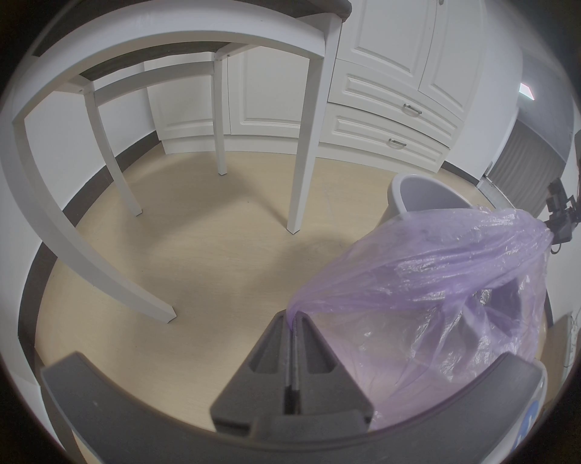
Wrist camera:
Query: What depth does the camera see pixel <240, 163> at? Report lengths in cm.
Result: Looks like 61.1 centimetres.
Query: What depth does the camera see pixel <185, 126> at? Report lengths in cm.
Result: Looks like 55.2 centimetres.
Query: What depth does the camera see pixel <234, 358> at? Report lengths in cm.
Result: Looks like 20.6 centimetres.
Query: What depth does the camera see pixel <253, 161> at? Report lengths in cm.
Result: Looks like 63.1 centimetres.
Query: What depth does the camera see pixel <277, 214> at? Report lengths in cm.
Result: Looks like 43.3 centimetres.
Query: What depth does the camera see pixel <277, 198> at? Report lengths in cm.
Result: Looks like 47.9 centimetres.
